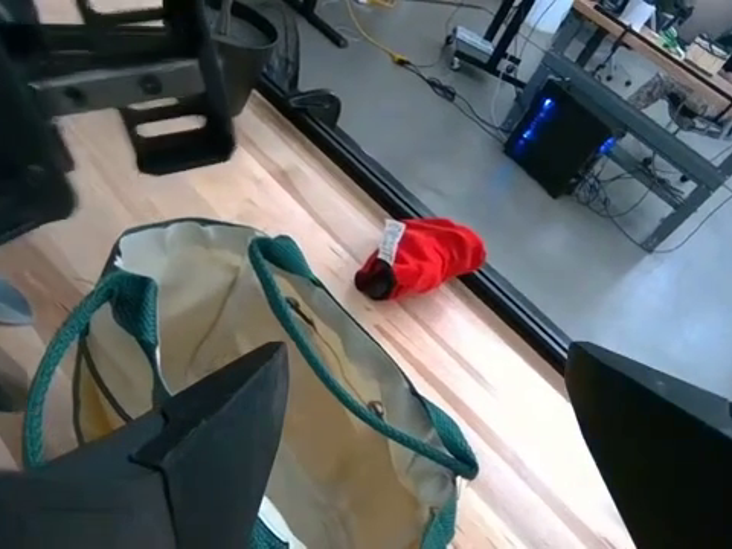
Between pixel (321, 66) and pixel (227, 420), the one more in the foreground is pixel (227, 420).
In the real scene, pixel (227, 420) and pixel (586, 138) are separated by 3.05 m, point to point.
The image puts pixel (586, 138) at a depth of 2.73 m.
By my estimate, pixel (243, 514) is 0.08 m from the camera.
